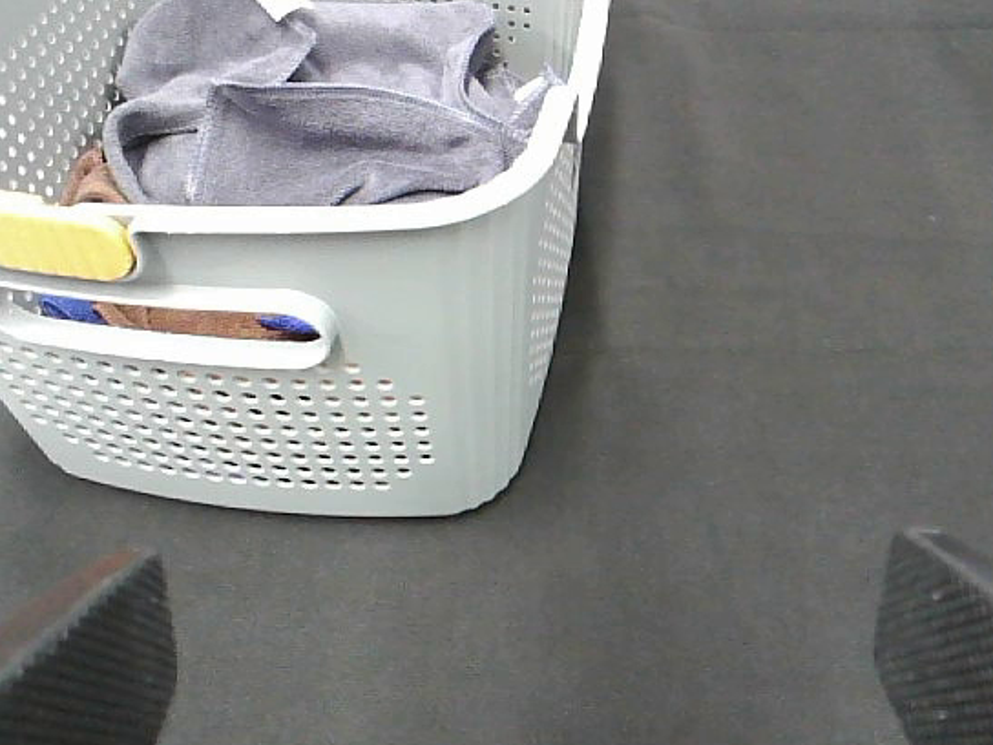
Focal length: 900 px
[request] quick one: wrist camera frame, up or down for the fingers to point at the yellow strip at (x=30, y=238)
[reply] Needs to go up.
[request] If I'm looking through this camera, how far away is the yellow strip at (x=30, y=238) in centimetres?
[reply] The camera is 26.1cm from the yellow strip at (x=30, y=238).
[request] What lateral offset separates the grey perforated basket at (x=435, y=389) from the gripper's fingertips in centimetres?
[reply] Best guess: 2.8cm to the left.
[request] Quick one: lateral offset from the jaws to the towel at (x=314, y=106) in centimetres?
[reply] Estimate: 9.3cm to the left.
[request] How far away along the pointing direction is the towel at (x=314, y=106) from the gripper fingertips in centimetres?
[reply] About 34.7cm, forward only.
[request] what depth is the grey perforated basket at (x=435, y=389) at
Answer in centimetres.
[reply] It's roughly 32.4cm from the lens.
